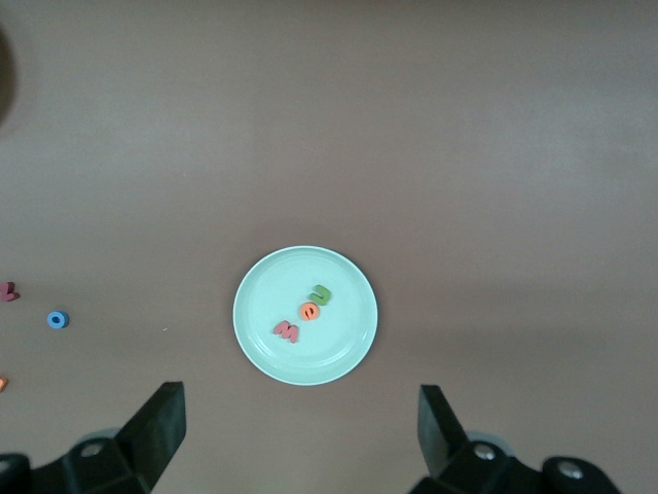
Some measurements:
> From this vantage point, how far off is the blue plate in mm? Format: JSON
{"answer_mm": 572}
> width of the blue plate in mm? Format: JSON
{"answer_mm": 198}
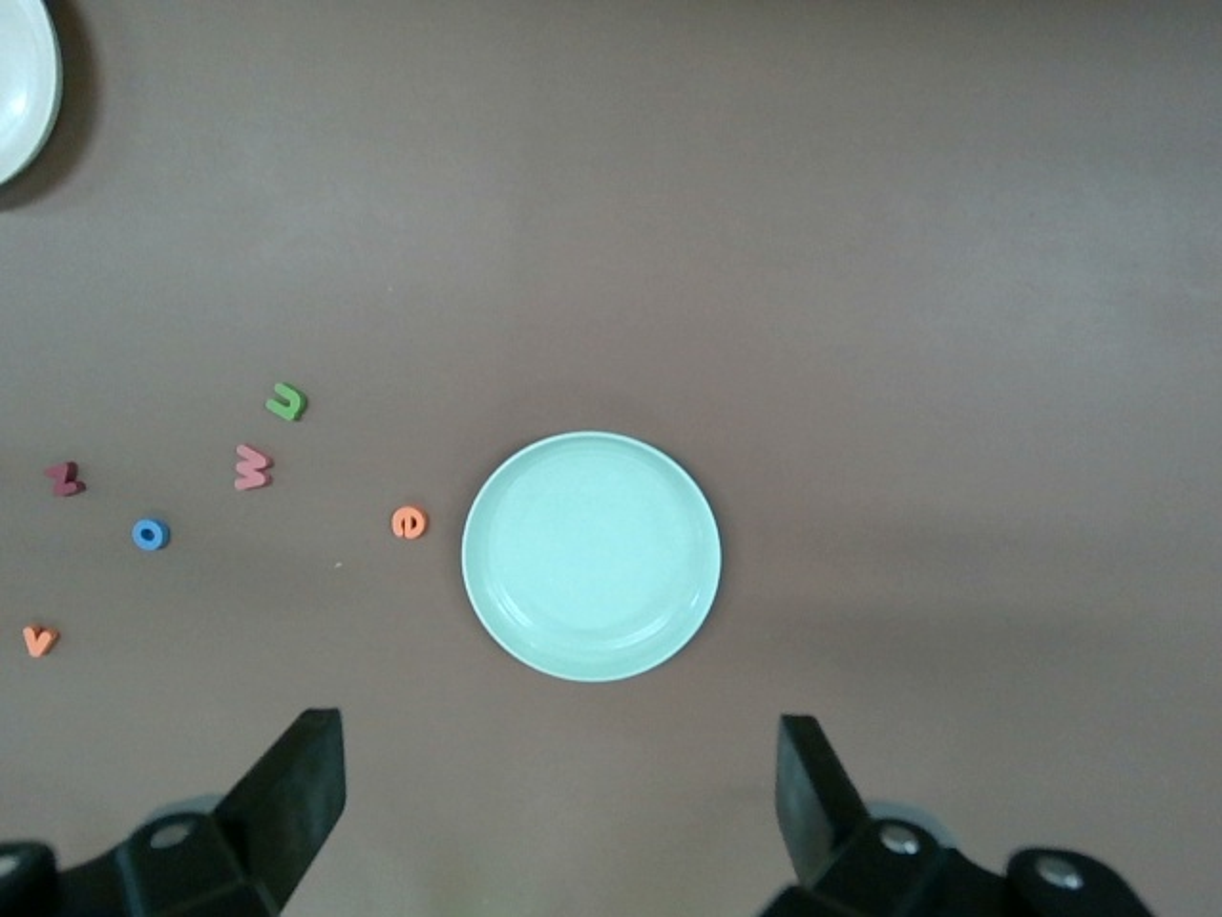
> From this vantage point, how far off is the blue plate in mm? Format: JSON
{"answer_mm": 585}
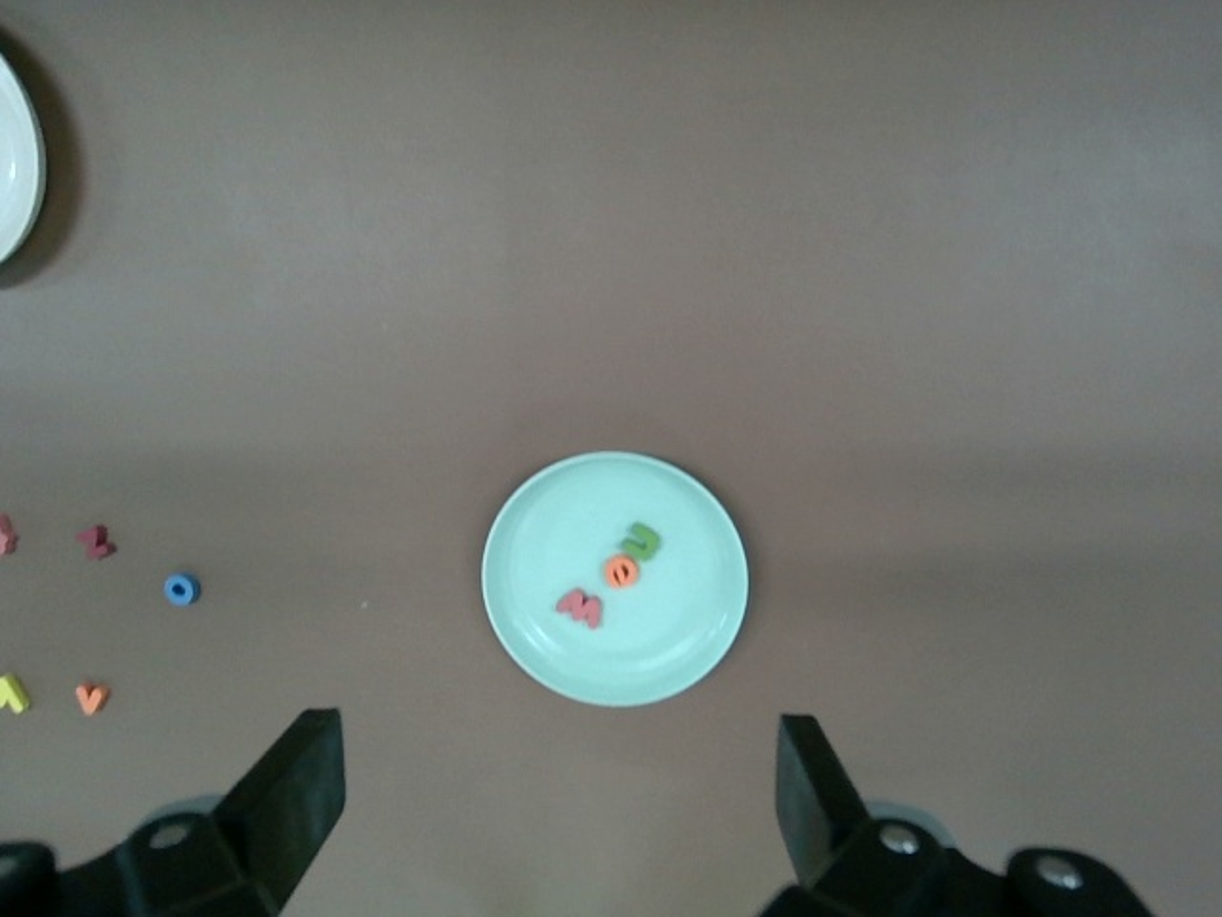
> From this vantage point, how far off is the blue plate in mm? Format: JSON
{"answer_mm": 575}
